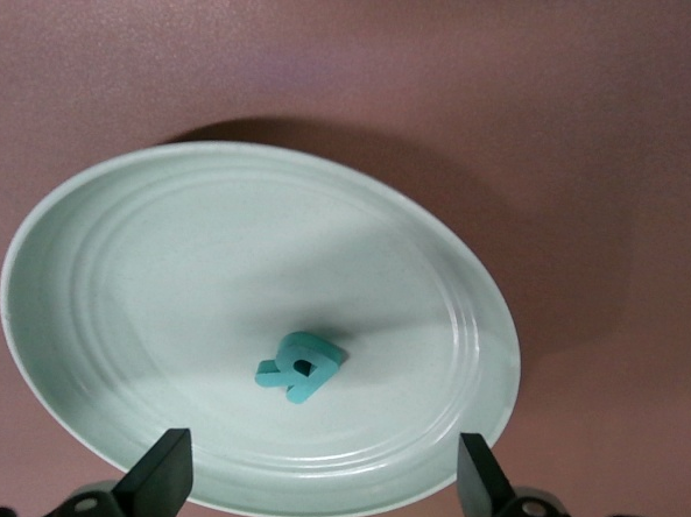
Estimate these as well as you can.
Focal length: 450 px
<question>For a student exercise: find the displacement, in the gripper frame, from the fingertips to the mint plate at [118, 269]. Answer in a sentence.</question>
<answer>You'd move 3.3 inches to the left, 2.6 inches up and 0.7 inches forward.</answer>
